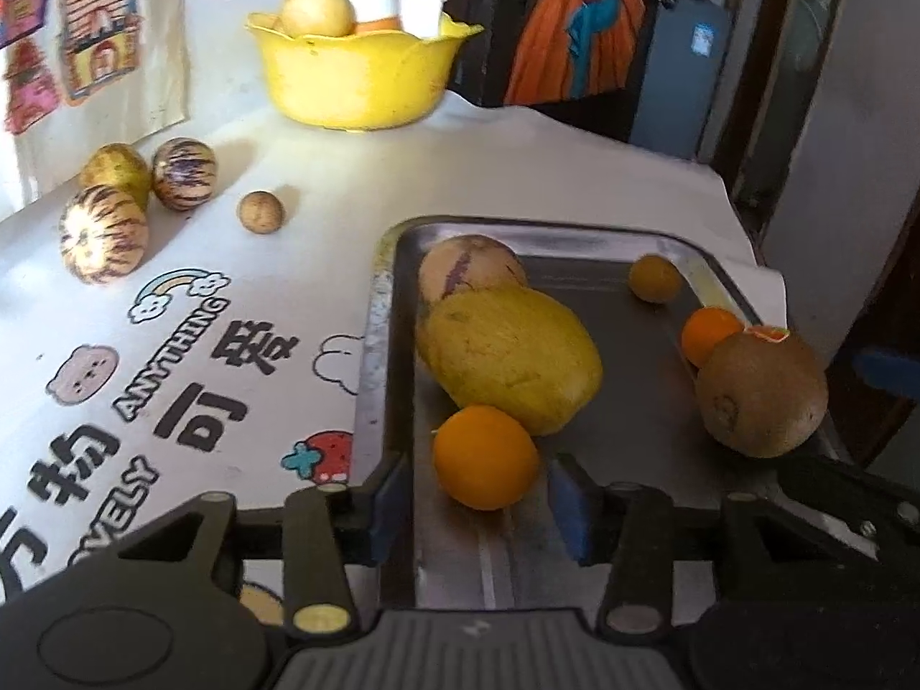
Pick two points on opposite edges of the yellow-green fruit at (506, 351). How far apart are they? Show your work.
Physical size ~ 6.9 cm
Edge pixels: (424, 320), (599, 387)
Apparent size = sqrt((599 - 424)**2 + (387 - 320)**2) = 187 px
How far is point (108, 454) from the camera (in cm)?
16.5
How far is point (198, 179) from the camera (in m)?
0.293
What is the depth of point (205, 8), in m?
0.351
